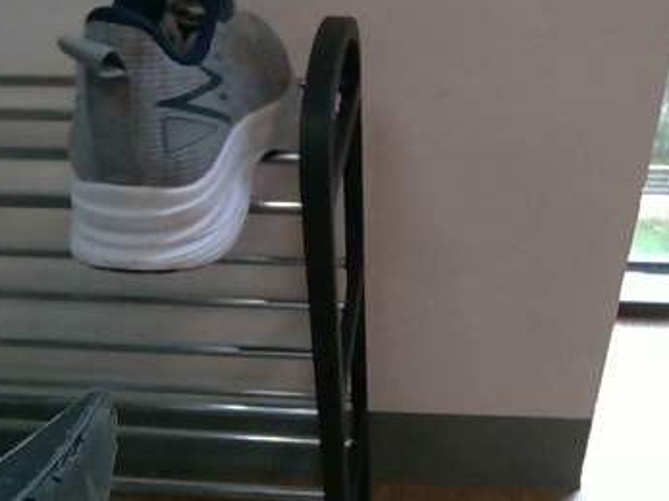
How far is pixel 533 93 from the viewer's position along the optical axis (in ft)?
1.93

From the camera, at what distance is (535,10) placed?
1.813 ft

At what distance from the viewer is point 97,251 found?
1.268ft

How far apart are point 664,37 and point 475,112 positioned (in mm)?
149

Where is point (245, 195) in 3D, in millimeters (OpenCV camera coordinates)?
(-49, -31, 434)

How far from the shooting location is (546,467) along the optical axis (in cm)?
85.5

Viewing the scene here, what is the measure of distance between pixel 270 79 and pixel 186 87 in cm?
7.9

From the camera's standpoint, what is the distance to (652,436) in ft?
3.08

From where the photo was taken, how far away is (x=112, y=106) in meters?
0.36

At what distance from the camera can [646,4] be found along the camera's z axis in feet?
1.79

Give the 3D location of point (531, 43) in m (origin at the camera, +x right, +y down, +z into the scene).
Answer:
(0.147, -0.155, 0.566)

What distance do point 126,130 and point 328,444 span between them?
245 millimetres

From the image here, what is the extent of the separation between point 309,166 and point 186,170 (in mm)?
62

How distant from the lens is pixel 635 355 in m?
1.07

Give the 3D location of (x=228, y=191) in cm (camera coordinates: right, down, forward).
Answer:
(-5.5, -3.1, 40.6)

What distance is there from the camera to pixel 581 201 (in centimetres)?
63.9
